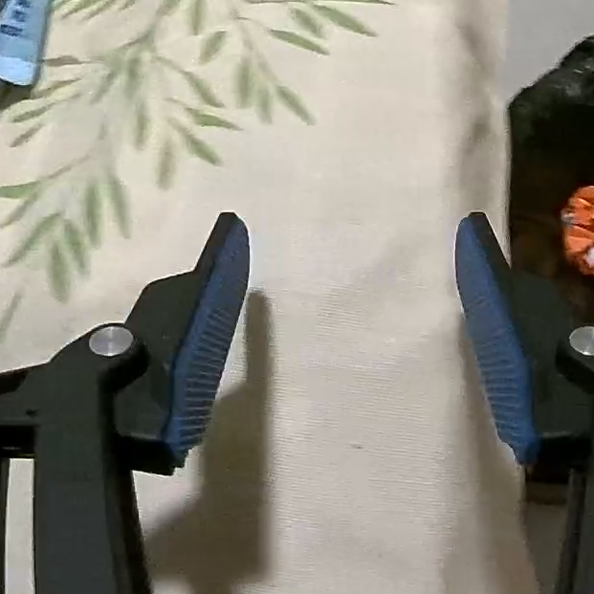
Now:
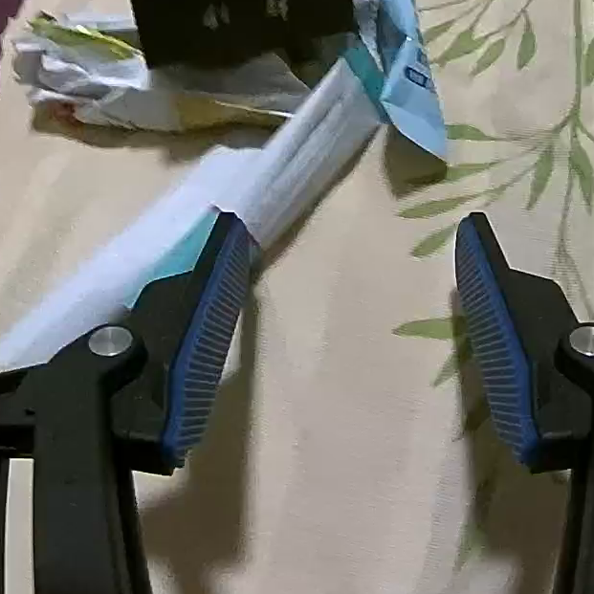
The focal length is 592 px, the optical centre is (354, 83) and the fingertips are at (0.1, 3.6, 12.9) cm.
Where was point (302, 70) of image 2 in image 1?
out of view
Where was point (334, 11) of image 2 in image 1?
out of view
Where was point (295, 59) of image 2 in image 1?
out of view
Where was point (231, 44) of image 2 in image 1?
out of view
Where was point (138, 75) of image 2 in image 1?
out of view
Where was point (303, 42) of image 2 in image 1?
out of view
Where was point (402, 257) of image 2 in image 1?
[5, 149]
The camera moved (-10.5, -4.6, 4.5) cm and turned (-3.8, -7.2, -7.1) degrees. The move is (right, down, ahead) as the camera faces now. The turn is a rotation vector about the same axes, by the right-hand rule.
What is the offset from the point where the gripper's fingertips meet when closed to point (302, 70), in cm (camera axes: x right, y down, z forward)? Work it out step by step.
Same point in image 1: out of view, so can't triangulate
Depth ≈ 15.4 cm
Right of the camera = (x - centre x) × depth / focal length = (302 - 354) × 15.4 / 592 = -1.4 cm
Down from the camera = (y - centre y) × depth / focal length = (70 - 83) × 15.4 / 592 = -0.3 cm
Offset = (right, down, depth) - fingertips = (-1.4, -0.3, 15.4) - (0.1, 3.6, 12.9) = (-1.5, -3.9, 2.5) cm
Would closing now pinch that exact spot? no
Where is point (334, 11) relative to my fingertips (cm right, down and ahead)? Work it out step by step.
Same point in image 1: out of view, so can't triangulate
Depth ≈ 14.6 cm
Right of the camera = (x - centre x) × depth / focal length = (334 - 354) × 14.6 / 592 = -0.5 cm
Down from the camera = (y - centre y) × depth / focal length = (11 - 83) × 14.6 / 592 = -1.8 cm
Offset = (right, down, depth) - fingertips = (-0.5, -1.8, 14.6) - (0.1, 3.6, 12.9) = (-0.6, -5.4, 1.7) cm
Would closing now pinch that exact spot? no
